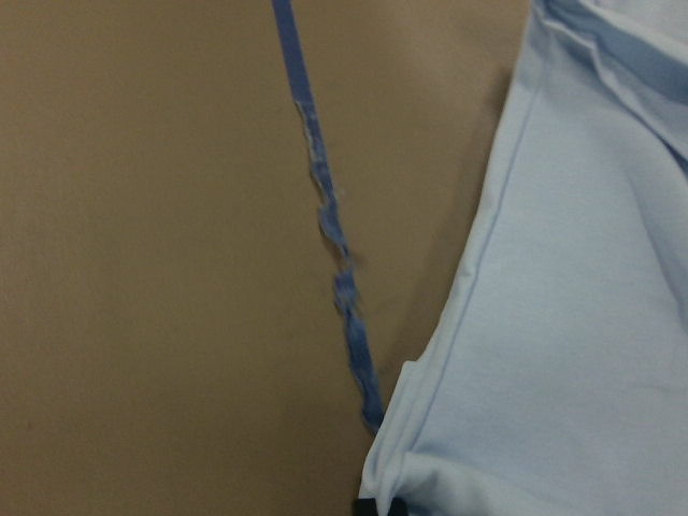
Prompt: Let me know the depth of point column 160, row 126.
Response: Around 25.7 centimeters.

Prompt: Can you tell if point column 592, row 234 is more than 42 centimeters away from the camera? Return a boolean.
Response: False

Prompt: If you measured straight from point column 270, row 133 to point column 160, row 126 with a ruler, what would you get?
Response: roughly 5.9 centimeters

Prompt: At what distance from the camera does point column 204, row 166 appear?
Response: About 24.7 centimeters from the camera.

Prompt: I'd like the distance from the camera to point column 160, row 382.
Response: It's 21.4 centimeters away.

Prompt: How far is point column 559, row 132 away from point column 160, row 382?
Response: My estimate is 21.7 centimeters.

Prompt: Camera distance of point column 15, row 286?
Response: Looks like 23.6 centimeters.

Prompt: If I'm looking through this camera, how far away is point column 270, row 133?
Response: That's 24.9 centimeters.

